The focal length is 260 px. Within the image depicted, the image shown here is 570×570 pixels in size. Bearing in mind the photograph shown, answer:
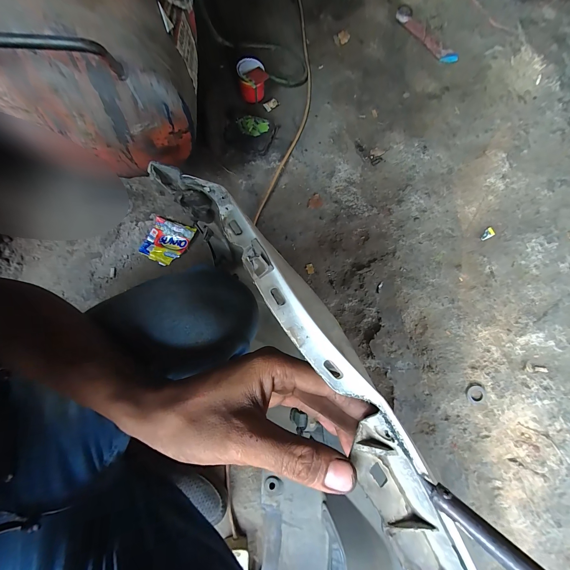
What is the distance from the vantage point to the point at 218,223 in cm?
24.8

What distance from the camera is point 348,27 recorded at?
2.679 ft

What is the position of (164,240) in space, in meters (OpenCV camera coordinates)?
(-0.309, -0.115, 0.669)

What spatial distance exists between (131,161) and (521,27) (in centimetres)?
125.0

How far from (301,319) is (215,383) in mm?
71

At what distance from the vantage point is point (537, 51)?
82.1 centimetres

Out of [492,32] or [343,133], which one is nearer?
[343,133]

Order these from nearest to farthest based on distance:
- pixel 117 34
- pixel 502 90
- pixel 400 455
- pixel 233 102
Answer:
pixel 400 455, pixel 117 34, pixel 233 102, pixel 502 90

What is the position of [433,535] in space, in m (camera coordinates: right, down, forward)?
(0.096, 0.162, 0.169)

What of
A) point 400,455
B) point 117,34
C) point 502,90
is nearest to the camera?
point 400,455

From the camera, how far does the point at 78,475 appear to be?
32.0 centimetres

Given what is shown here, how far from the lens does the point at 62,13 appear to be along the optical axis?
0.969 feet

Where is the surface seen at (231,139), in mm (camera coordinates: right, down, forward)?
(-143, -390, 700)

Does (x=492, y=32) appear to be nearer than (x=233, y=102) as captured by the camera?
No

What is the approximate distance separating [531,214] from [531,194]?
0.06 meters

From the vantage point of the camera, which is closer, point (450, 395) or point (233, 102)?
point (450, 395)

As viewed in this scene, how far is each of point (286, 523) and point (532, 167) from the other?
1128 mm

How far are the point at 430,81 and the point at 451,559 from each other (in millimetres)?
1089

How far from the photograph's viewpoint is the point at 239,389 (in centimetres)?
16.6

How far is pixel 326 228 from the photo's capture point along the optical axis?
711mm

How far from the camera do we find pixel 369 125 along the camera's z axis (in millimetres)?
777

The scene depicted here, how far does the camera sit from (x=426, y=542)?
0.17 m

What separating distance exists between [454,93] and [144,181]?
0.95 metres
